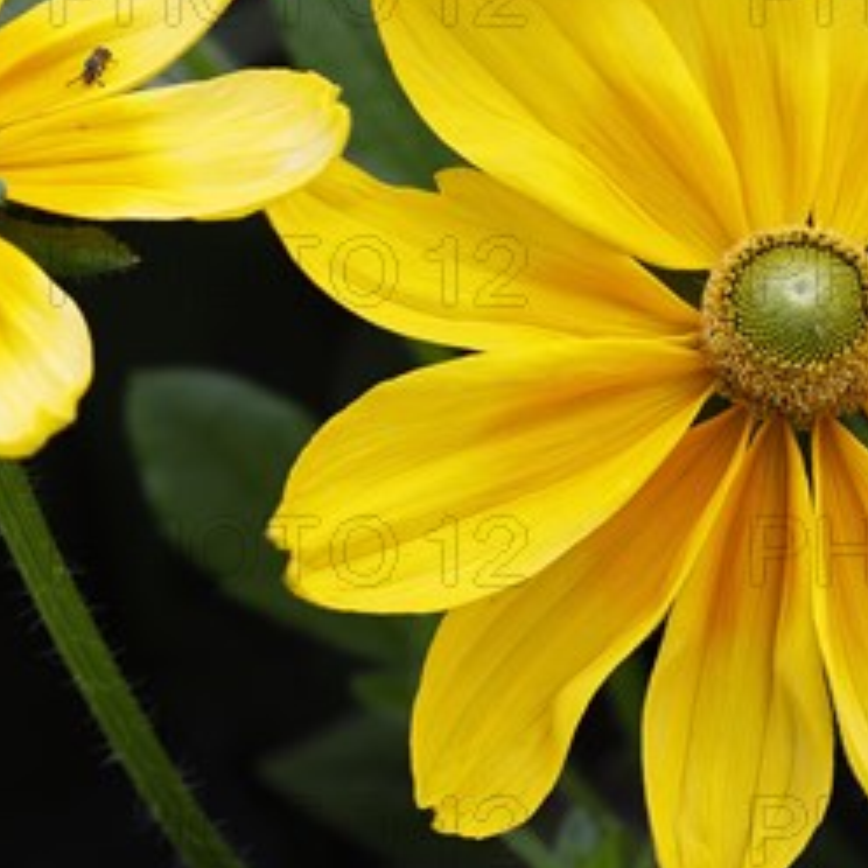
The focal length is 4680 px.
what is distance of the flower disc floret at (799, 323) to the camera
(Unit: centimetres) Approximately 42.2cm
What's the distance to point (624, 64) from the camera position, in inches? Approximately 16.8in
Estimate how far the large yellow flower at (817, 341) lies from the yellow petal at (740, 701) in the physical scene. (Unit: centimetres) Approximately 3.3cm
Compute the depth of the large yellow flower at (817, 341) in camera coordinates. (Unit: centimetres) Approximately 42.2cm
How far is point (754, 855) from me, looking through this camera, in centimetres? Approximately 41.5cm
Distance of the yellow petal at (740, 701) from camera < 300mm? No
